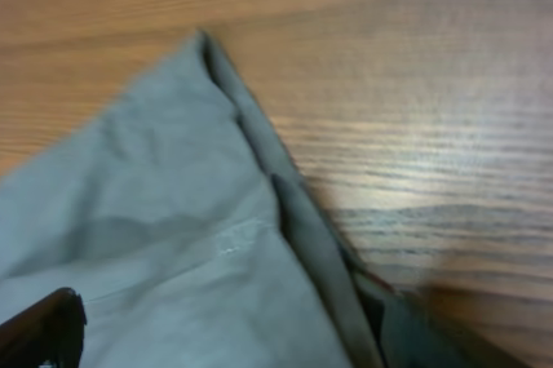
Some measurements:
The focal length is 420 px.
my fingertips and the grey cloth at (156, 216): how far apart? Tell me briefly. Straight-line range from the fingertips to the grey cloth at (156, 216): 15.8 centimeters.
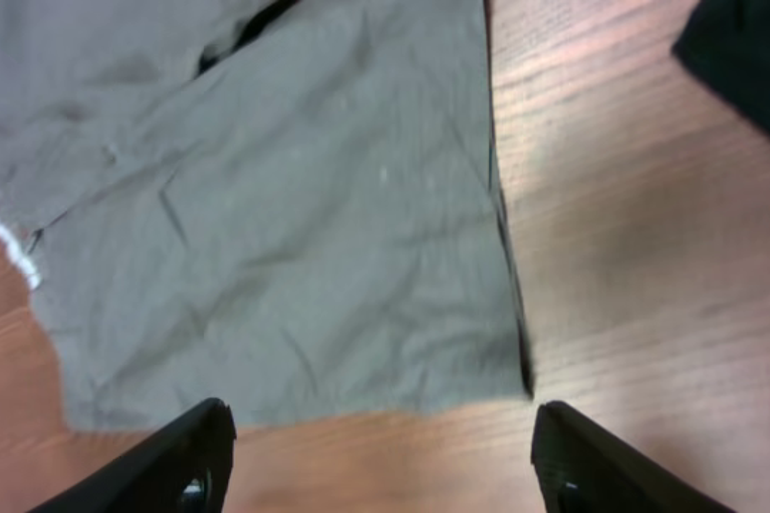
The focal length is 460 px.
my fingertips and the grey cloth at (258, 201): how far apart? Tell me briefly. Straight-line range from the fingertips to the grey cloth at (258, 201): 28.3 centimeters.
